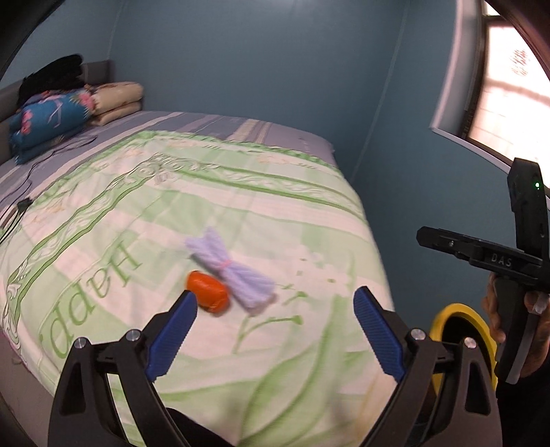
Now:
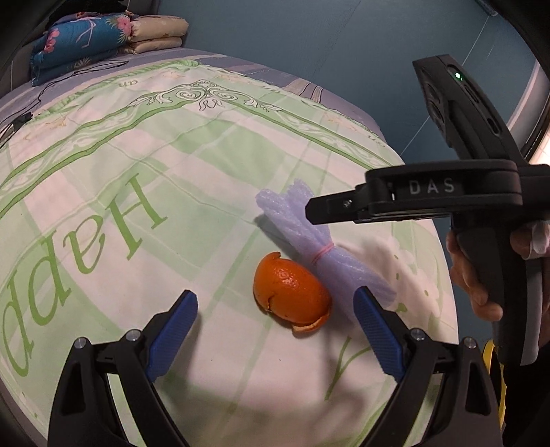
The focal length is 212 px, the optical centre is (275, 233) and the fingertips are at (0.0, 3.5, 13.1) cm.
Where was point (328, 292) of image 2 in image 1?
[227, 287]
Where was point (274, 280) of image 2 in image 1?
[194, 285]
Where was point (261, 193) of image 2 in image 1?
[187, 240]
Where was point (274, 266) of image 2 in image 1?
[191, 277]
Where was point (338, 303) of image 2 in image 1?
[234, 295]
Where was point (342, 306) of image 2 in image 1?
[240, 296]
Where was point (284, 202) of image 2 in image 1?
[201, 242]
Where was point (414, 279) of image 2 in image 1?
[318, 272]
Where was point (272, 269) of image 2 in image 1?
[190, 278]
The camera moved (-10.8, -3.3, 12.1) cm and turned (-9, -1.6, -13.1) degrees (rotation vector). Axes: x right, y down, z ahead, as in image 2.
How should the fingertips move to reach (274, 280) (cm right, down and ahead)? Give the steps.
In image 1: (194, 285)
Lens distortion: too large to triangulate
Depth: about 13.9 cm
Right of the camera = (x - centre x) * depth / focal length = (274 - 275) * 13.9 / 212 = -0.1 cm
Down from the camera = (y - centre y) * depth / focal length = (280 - 233) * 13.9 / 212 = 3.1 cm
From the fingertips = (right, down, depth) - fingertips = (-0.1, 3.1, 13.9) - (0.0, 3.5, 13.1) = (-0.1, -0.4, 0.8) cm
Would closing now pinch that exact spot? maybe
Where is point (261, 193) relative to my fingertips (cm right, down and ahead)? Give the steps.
In image 1: (187, 240)
Lens distortion: too large to triangulate
Depth: about 19.2 cm
Right of the camera = (x - centre x) * depth / focal length = (261 - 275) * 19.2 / 212 = -1.3 cm
Down from the camera = (y - centre y) * depth / focal length = (193 - 233) * 19.2 / 212 = -3.6 cm
From the fingertips = (right, down, depth) - fingertips = (-1.3, -3.6, 19.2) - (0.0, 3.5, 13.1) = (-1.3, -7.1, 6.1) cm
Would closing now pinch that exact spot? no
